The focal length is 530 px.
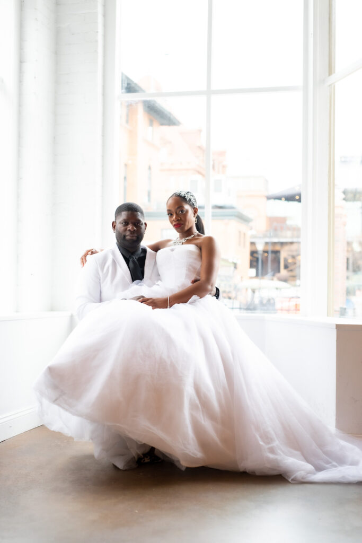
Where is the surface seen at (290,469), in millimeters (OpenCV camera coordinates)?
(521, 941, 2516)

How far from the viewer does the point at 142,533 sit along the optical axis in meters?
1.93

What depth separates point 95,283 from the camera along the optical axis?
3209 mm

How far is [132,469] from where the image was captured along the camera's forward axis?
2732 millimetres

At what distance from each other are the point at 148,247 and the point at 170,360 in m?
1.24

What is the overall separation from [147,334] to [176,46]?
2.94 m

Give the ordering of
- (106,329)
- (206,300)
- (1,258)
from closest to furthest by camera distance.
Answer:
(106,329)
(206,300)
(1,258)

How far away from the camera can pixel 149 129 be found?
4496 millimetres

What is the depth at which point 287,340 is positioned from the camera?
3818 millimetres

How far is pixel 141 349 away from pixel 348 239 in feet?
6.87

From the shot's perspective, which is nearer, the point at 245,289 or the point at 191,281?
the point at 191,281

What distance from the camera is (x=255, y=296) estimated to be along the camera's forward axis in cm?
430

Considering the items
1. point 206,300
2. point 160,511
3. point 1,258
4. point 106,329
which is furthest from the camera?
point 1,258

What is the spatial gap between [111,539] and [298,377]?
6.87 feet

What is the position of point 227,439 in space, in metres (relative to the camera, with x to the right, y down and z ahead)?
(0.23, 0.82, 2.59)

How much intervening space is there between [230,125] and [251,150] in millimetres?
271

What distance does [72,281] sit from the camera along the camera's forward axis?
425 centimetres

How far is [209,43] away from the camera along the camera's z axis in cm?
436

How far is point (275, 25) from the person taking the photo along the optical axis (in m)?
4.30

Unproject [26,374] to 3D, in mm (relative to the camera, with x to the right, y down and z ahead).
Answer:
(-1050, 696, 3594)

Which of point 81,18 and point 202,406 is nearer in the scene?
point 202,406

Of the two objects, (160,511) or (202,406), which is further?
(202,406)

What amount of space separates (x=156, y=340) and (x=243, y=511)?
823 mm
